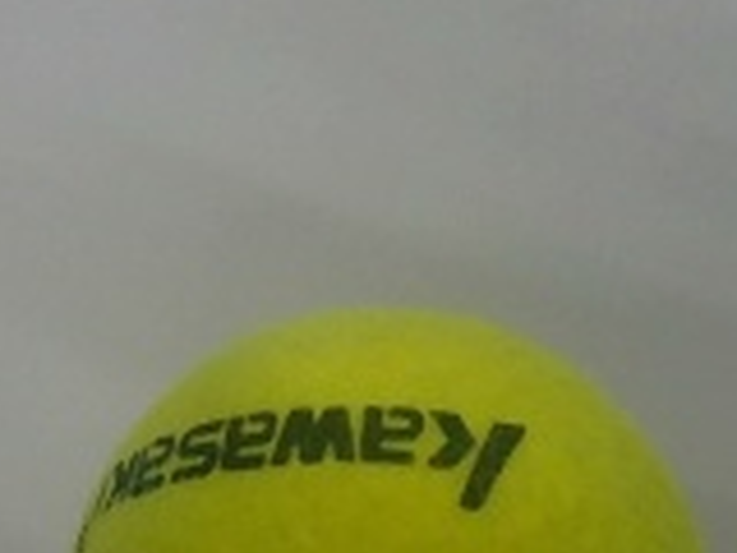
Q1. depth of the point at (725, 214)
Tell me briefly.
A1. I'd estimate 0.161 m.

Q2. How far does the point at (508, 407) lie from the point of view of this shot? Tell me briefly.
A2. About 0.092 m from the camera.

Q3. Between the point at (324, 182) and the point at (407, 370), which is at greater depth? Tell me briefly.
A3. It would be the point at (324, 182).

